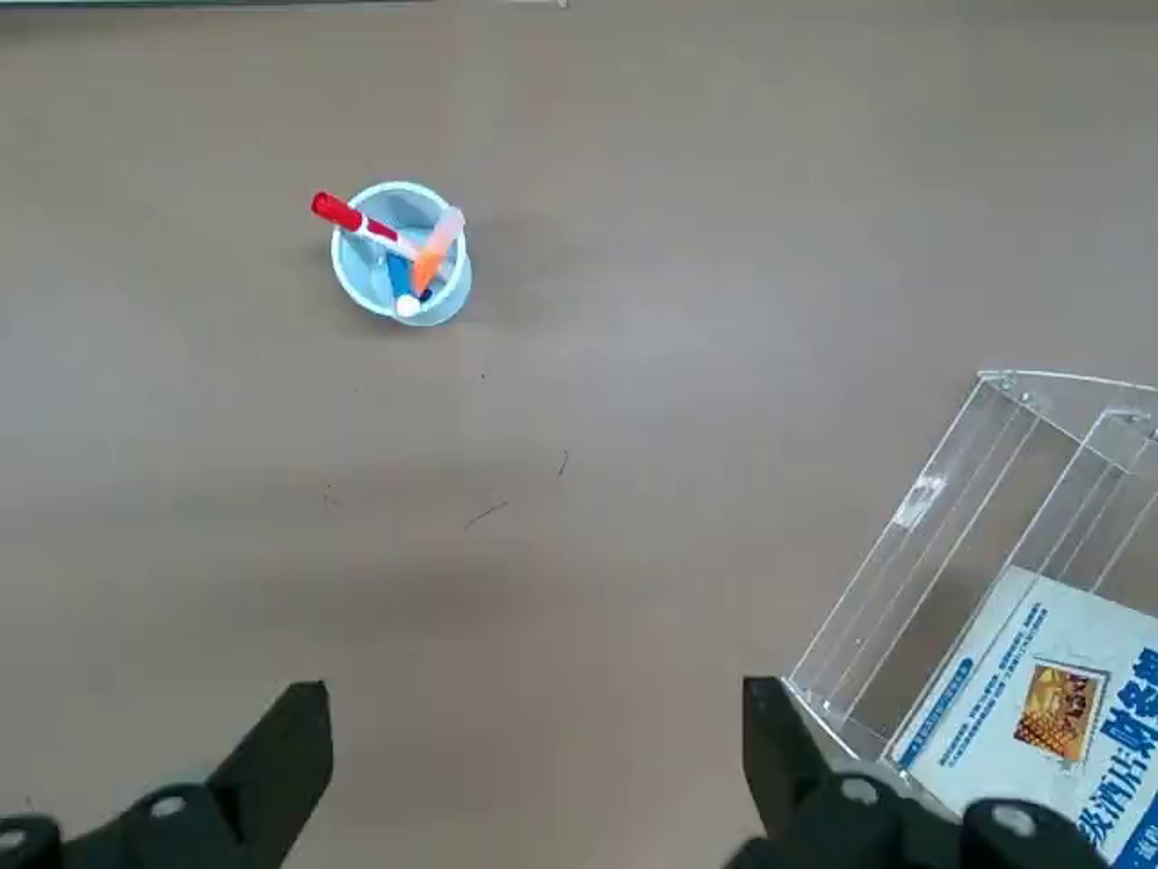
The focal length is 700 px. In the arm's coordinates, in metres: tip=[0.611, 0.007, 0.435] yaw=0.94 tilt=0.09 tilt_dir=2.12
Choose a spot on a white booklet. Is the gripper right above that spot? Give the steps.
White booklet: at (1039, 714)
Spot straight below the gripper: (556, 485)
Gap right in the image ≈ 0.307 m
Gap up in the image ≈ -0.134 m
Image right, in the arm's axes = (cos(yaw), sin(yaw)) = (cos(0.94), sin(0.94)) = (0.590, 0.808)
Image up, in the arm's axes = (-sin(yaw), cos(yaw)) = (-0.808, 0.590)
Move = gap right × image right + gap up × image up = 0.307 × (0.590, 0.808) + (-0.134) × (-0.808, 0.590) = (0.289, 0.169) m
New position = tip + move = (0.611, 0.007) + (0.289, 0.169) = (0.900, 0.176) m
Distance to move = √(0.289² + 0.169²) = 0.335 m
Lined up (within 0.02 m)? 0.335 ≥ 0.02, so no
